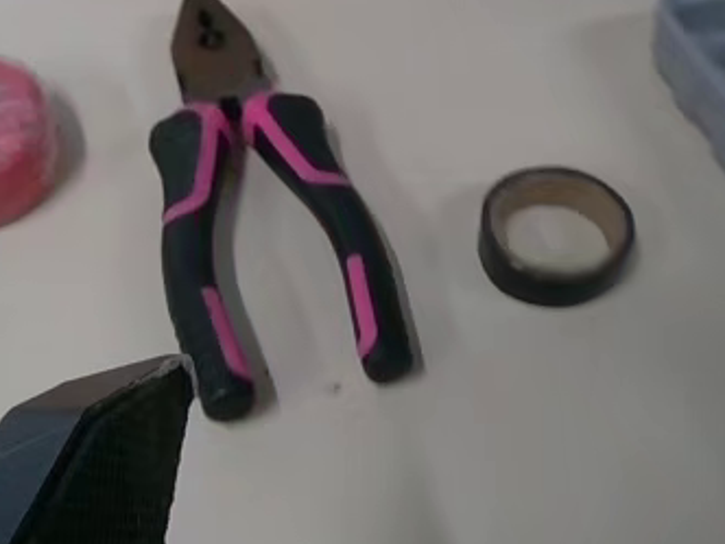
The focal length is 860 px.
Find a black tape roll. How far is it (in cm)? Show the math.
Pixel: (547, 186)
Opposite edges: (479, 237), (634, 237)
Span in the image = 634 − 479 = 155 px
Physical span ≈ 4.2 cm
Distance = focal length × physical span / span in the image = 860 × 4.2 / 155 = 23.3 cm
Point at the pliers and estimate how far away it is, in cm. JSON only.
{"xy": [232, 110], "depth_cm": 24.8}
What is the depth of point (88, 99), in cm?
26.3
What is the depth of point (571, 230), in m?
0.238
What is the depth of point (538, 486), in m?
0.195
